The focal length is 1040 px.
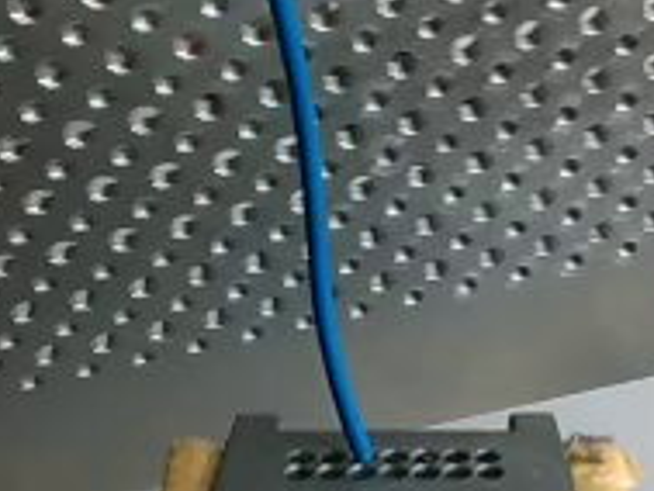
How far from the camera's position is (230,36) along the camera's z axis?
311 mm

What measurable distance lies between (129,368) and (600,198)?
0.583 feet

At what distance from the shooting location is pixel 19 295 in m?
0.353

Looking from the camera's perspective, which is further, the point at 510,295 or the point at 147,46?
the point at 510,295

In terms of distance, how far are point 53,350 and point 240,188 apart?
9.4 centimetres

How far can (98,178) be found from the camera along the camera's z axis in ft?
1.090

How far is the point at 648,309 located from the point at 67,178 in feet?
0.714

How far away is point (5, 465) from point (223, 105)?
170 mm

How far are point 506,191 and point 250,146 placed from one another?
0.089m

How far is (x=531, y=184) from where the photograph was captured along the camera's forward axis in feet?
1.159

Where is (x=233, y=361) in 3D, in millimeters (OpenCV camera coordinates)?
(-34, 43, 382)

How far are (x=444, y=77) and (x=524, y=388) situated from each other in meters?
0.140

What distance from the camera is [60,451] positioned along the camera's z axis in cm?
39.6

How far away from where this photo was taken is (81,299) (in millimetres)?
362

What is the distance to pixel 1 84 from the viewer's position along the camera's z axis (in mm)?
311

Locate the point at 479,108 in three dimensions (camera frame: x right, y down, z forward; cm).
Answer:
(4.9, -4.4, 33.8)

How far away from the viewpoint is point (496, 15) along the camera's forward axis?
322 mm

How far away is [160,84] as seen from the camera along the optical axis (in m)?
0.320

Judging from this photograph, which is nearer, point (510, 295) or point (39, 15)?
point (39, 15)

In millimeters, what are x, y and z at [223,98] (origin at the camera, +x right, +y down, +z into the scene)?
(-31, -44, 323)

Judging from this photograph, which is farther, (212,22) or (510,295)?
(510,295)
